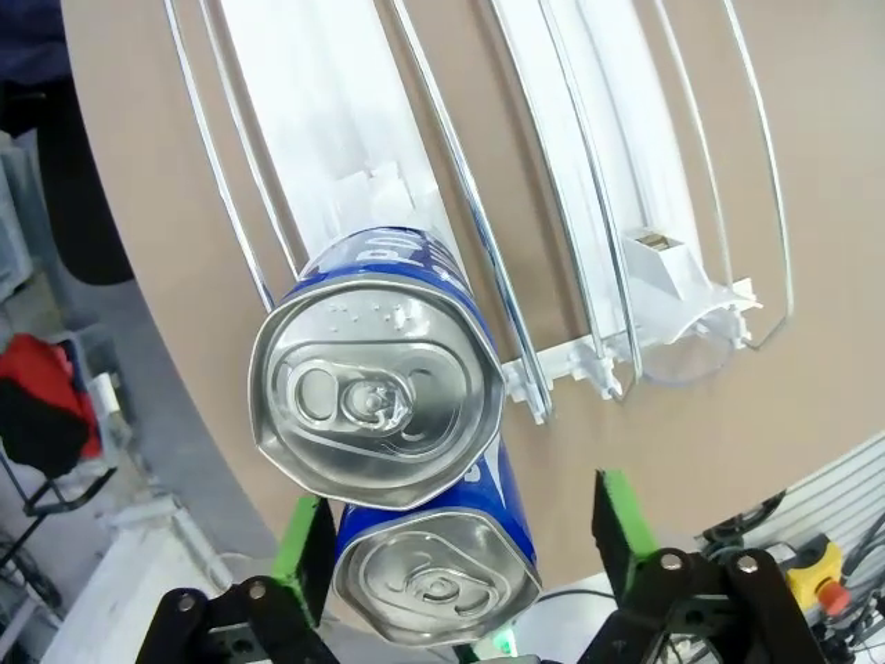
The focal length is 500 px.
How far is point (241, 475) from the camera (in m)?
0.261
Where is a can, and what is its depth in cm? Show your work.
Location: (376, 379)
Endpoints: (289, 296), (478, 454)
Span in pixels = sqrt((478 - 289)^2 + (454 - 296)^2) = 246 px
True span ≈ 4.9 cm
Depth = focal length * true span / span in pixels = 500 * 4.9 / 246 = 10.0 cm
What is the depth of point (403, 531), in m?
0.110
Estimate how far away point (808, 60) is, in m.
0.197
